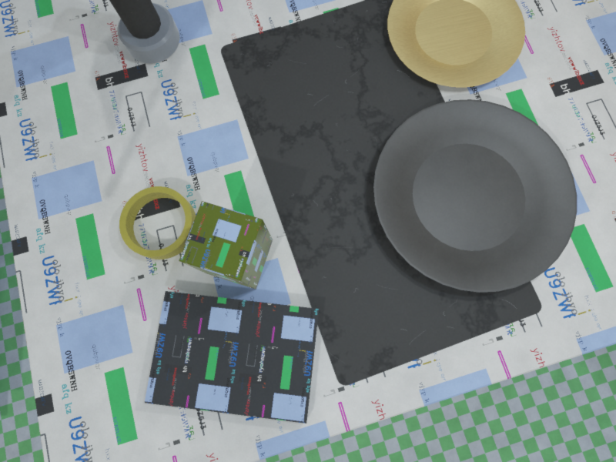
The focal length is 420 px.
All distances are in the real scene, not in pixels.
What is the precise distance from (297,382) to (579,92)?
21.70 inches

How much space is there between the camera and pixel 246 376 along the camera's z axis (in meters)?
0.489

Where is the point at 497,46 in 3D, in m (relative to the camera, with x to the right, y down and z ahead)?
(0.270, -0.263, 0.592)

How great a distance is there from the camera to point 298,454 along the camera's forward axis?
122.6 centimetres

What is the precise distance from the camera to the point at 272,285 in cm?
53.3

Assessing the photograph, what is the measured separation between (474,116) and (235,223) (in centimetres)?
35.7

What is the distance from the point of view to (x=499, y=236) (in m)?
0.537

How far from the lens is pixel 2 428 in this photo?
125.4cm

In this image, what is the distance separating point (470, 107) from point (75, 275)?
1.856 ft

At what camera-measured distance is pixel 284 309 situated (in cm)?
50.6

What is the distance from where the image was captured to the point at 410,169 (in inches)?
21.87

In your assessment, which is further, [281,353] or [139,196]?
[139,196]

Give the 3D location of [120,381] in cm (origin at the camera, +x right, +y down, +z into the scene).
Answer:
(-23.0, 18.5, 51.0)

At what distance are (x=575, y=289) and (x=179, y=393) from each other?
503mm

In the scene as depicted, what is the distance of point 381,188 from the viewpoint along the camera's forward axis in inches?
21.08

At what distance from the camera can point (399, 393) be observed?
502 millimetres

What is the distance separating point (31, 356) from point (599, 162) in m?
0.780

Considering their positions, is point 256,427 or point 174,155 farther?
point 174,155

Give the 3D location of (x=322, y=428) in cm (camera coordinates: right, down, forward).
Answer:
(1.7, 23.5, 49.5)

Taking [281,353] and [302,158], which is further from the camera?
[302,158]

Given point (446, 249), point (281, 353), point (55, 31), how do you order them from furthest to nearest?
point (55, 31) > point (446, 249) > point (281, 353)

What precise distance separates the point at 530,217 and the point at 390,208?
18.3 cm

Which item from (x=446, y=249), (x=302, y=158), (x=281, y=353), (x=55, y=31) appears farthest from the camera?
(x=55, y=31)
